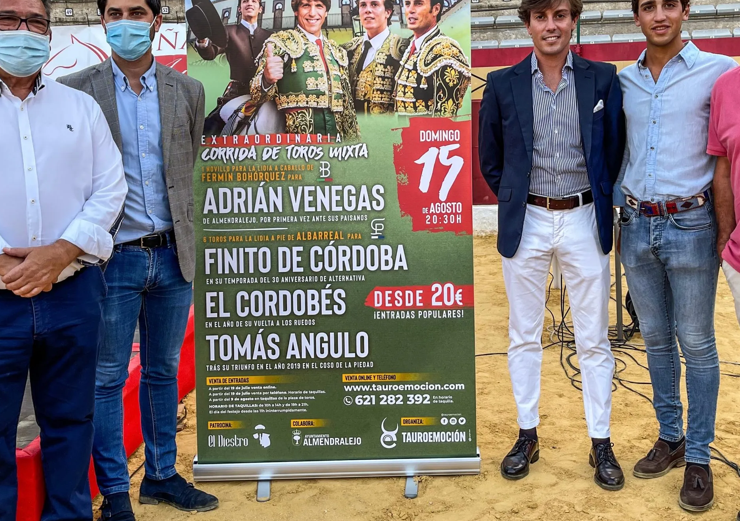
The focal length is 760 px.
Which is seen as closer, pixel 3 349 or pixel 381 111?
pixel 3 349

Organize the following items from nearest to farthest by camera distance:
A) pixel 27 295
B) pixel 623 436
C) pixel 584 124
pixel 27 295 < pixel 584 124 < pixel 623 436

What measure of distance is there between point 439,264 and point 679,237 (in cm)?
104

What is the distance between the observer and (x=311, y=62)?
3.31m

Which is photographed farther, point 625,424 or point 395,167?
point 625,424

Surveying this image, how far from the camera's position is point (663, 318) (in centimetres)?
331

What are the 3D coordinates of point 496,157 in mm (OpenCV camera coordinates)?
(589, -479, 3478)

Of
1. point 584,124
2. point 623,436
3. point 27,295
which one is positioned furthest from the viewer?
point 623,436

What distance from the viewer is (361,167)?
3390mm

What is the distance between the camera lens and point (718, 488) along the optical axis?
131 inches

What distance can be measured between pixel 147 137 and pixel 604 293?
6.74 ft

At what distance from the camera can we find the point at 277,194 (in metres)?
3.39

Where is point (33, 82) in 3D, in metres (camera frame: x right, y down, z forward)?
(-1.17, -0.62, 2.68)

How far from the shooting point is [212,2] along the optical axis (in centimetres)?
328

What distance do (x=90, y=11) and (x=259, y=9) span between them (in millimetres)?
11831

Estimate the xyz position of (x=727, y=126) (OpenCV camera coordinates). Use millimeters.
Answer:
(1376, -516, 2831)

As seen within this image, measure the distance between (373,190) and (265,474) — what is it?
1.39 m

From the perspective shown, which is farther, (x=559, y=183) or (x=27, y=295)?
(x=559, y=183)

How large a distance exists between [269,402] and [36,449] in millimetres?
972

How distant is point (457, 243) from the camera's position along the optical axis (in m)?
3.43

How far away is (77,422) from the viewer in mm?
2886

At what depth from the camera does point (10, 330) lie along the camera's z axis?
2593mm

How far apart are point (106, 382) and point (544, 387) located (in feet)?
8.78
